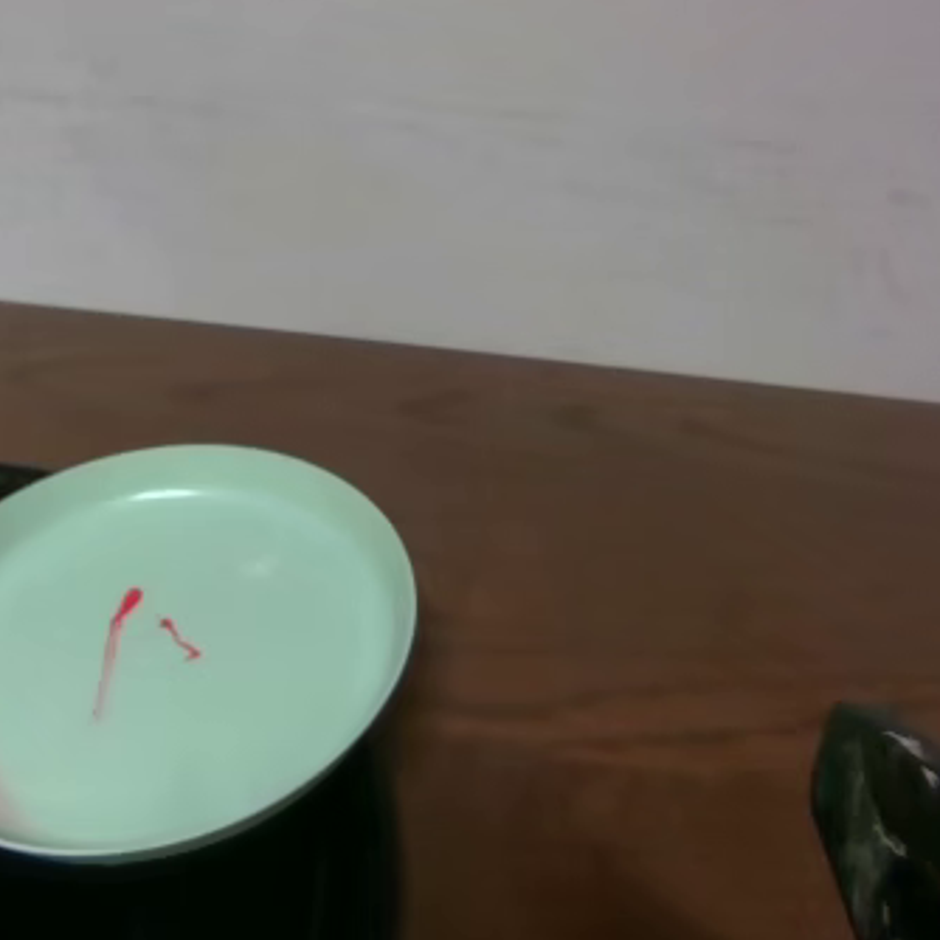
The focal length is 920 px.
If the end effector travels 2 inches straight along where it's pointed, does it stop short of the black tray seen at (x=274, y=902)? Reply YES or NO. YES
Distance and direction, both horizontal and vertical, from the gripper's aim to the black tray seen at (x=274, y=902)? left by 0.7 inches and down by 5.8 inches
